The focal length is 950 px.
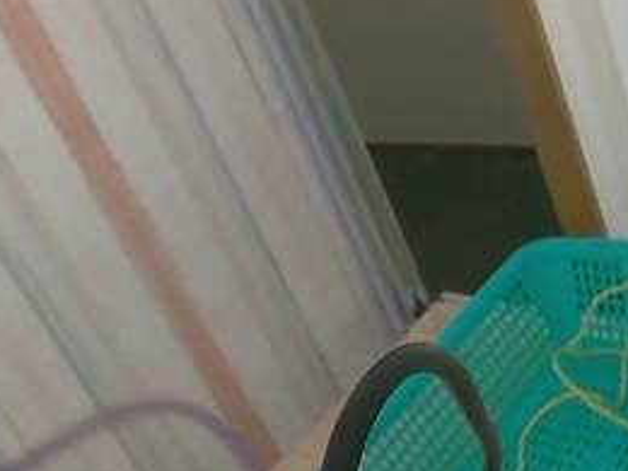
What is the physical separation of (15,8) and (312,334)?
0.462 meters

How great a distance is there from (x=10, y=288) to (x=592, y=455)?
51.0 centimetres

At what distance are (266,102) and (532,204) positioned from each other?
6.373ft

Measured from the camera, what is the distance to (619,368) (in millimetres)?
841

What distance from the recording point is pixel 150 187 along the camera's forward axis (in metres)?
0.904

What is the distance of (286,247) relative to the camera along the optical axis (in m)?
1.014

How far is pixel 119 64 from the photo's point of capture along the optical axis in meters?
0.873

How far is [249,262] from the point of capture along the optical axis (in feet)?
3.241

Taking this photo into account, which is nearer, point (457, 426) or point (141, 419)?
point (457, 426)

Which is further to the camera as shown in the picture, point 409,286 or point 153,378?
point 409,286

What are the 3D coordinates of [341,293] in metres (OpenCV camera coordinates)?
(0.032, 0.065, 1.071)

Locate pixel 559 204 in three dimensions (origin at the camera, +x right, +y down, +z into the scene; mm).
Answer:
(253, -32, 980)

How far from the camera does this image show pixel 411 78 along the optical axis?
3.224 meters

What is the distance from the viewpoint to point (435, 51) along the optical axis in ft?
10.056

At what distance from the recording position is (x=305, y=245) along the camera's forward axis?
40.57 inches

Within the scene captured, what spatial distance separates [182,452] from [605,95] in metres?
0.532

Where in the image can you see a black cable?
(406, 361)

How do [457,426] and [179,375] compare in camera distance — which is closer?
[457,426]
